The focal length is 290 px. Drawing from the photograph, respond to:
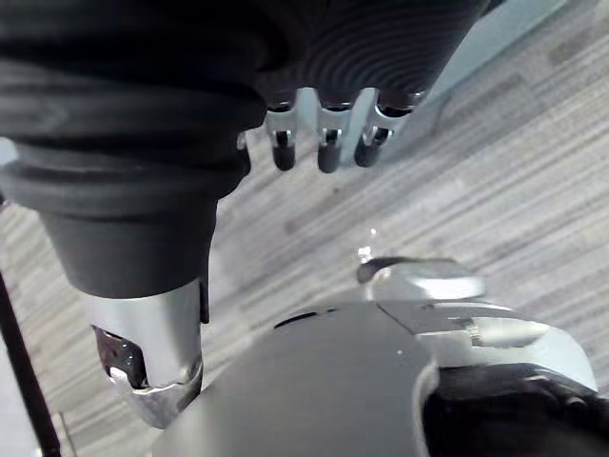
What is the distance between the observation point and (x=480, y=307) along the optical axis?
108 millimetres

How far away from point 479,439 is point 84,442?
42.34 inches

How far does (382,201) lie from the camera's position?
0.53 meters

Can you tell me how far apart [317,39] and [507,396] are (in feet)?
0.30

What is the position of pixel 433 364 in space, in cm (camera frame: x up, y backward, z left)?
(-3.2, -7.3, -3.4)

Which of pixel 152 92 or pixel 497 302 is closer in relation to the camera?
pixel 152 92

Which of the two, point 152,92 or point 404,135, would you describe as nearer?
point 152,92

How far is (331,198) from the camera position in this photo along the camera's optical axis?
1.857 feet

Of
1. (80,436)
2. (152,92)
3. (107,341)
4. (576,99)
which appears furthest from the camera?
(80,436)

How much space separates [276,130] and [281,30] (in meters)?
0.16

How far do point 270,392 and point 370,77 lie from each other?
9.8 cm

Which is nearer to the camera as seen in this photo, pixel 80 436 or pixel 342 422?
pixel 342 422

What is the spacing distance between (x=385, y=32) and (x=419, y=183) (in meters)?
0.50

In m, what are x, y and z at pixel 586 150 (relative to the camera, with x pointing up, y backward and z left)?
(0.135, -0.433, -0.440)

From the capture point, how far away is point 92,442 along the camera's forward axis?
30.15 inches

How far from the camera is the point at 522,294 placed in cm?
45.0

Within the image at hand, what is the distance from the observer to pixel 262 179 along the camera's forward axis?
2.042 ft

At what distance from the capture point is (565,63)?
1.464ft

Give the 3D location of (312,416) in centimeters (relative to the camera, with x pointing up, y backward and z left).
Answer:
(-4.9, -8.0, -0.4)

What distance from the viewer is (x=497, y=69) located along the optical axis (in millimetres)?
479

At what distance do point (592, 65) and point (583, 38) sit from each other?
47 mm

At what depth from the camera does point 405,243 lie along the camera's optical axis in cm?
51.3

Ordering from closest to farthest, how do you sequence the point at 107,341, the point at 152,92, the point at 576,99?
the point at 152,92, the point at 107,341, the point at 576,99
